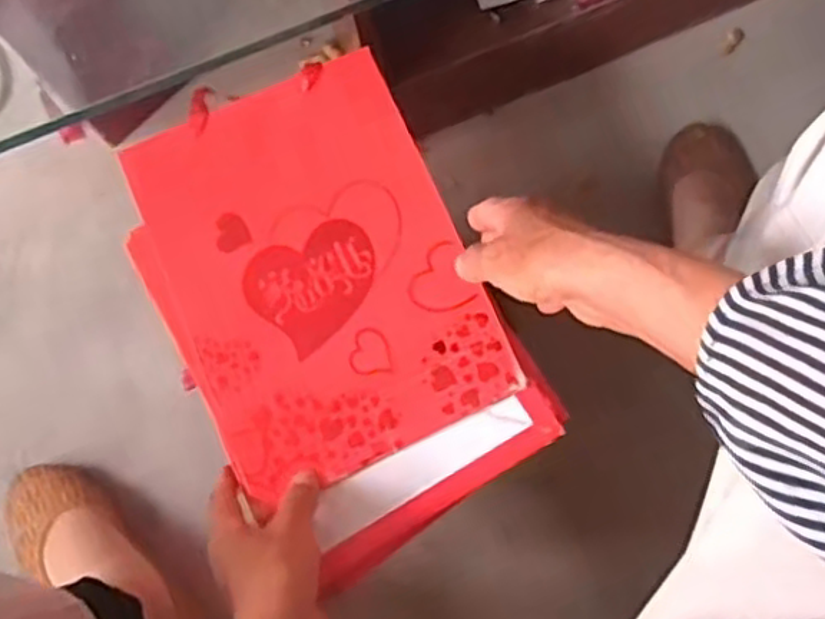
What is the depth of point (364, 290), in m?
0.55
